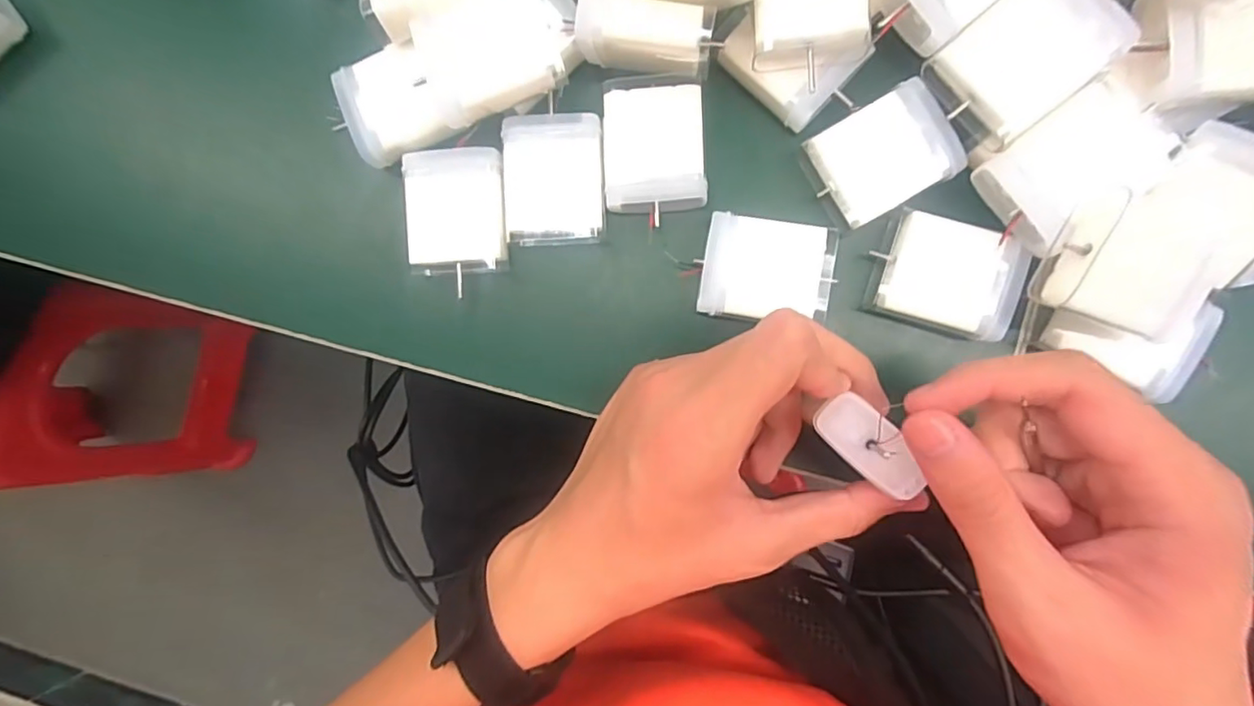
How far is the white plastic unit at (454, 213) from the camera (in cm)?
24.8
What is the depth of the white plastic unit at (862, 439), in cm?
20.0
